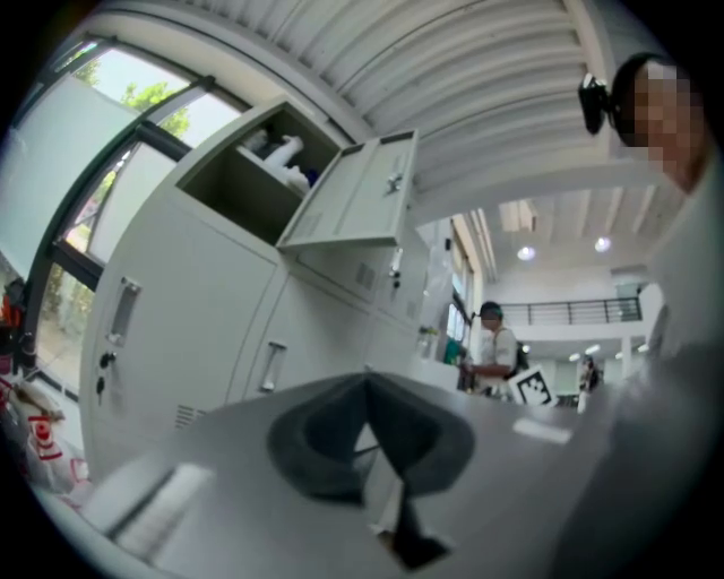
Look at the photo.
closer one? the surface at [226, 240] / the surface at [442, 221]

The surface at [226, 240] is in front.

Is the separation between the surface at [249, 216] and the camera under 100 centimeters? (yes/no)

Yes.

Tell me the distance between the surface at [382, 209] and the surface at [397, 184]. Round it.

That's roughly 7 centimeters.

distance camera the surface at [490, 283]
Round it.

Depth: 601 centimeters.

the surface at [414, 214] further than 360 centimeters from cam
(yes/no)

No.

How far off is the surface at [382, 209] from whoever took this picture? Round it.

Looks like 27 centimeters.

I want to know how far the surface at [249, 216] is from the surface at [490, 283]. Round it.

Straight line: 783 centimeters.

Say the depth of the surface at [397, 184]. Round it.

Roughly 28 centimeters from the viewpoint.

